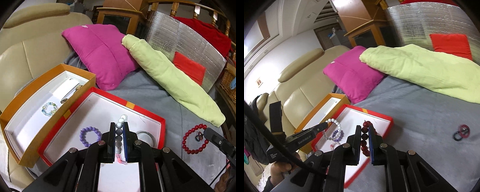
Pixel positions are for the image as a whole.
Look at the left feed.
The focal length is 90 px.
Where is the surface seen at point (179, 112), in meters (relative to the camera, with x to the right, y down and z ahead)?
(0.289, 0.074, 0.356)

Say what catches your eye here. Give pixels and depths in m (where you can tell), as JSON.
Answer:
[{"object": "pale blue-green bracelet", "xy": [49, 109]}, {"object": "magenta pillow", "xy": [103, 55], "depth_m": 0.340}, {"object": "purple bead bracelet", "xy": [90, 137]}, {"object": "green bolster", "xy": [170, 77], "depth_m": 0.380}, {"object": "beige sofa", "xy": [20, 55]}, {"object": "orange box", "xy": [47, 94], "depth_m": 0.264}]

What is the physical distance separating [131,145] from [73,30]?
0.48 metres

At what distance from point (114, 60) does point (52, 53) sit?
0.963ft

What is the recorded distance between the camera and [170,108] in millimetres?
360

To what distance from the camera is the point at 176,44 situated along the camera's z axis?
0.71 metres

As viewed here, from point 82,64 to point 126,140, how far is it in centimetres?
41.7

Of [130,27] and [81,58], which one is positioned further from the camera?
[130,27]

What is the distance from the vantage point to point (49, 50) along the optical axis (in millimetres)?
299

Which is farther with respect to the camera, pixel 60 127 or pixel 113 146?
pixel 60 127

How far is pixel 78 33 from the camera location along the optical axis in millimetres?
315

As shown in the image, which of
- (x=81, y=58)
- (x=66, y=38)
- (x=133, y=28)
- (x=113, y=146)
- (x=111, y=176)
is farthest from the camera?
(x=133, y=28)

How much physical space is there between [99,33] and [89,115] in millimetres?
375

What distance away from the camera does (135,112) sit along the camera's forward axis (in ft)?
0.94

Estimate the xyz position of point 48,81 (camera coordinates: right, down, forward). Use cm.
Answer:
(-27.9, -6.4, 29.1)

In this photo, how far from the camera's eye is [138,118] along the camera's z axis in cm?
27.6

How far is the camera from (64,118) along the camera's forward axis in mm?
208

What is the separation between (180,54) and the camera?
2.376 ft
